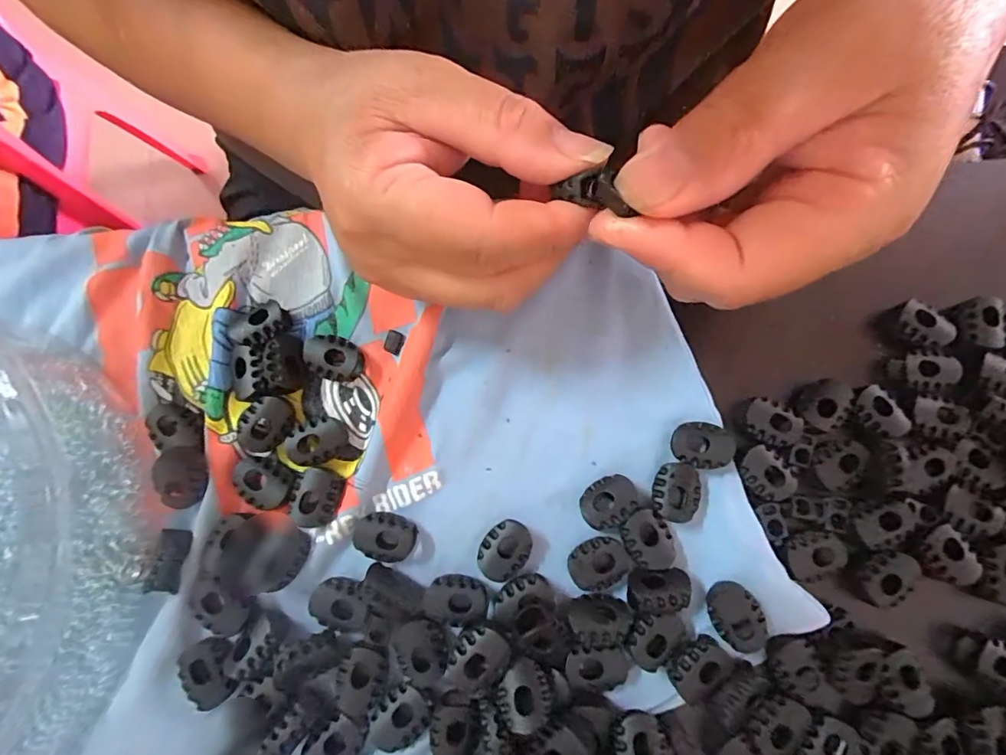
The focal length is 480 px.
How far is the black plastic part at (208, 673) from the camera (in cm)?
16.7
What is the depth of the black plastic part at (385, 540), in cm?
17.7
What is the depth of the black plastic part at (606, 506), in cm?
18.0
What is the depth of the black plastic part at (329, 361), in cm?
18.9
